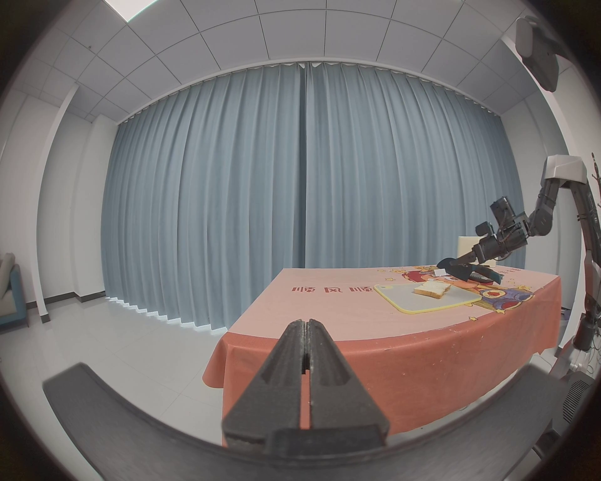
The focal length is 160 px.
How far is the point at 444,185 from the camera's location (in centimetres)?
117.4

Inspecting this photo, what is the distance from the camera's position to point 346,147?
1268 mm

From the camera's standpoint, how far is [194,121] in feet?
4.377

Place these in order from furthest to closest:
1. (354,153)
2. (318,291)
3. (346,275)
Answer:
(354,153)
(346,275)
(318,291)

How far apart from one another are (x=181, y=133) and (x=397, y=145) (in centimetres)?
220.9

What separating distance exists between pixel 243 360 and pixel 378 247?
4.193ft

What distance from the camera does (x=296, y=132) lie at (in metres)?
1.241

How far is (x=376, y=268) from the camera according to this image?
725 millimetres

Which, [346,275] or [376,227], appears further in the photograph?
[376,227]

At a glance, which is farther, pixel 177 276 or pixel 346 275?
pixel 177 276

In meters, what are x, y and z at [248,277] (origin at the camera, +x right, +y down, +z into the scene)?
(-0.428, 0.314, 1.293)

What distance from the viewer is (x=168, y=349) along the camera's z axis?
0.929 meters

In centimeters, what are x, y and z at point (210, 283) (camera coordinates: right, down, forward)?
(-79.7, 39.4, 132.2)

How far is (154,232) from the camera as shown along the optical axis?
1366 millimetres

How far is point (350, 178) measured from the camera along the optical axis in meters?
1.268

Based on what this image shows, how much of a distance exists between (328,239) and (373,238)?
0.371 meters

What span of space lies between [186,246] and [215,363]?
150.4 centimetres

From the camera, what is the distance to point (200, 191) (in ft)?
4.362

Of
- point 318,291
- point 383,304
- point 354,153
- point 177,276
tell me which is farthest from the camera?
point 177,276

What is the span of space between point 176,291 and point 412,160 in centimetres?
259.2

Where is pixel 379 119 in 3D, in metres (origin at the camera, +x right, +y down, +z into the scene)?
(0.754, -1.133, 1.229)

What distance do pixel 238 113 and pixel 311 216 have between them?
1.254 metres

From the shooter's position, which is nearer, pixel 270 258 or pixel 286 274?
pixel 286 274
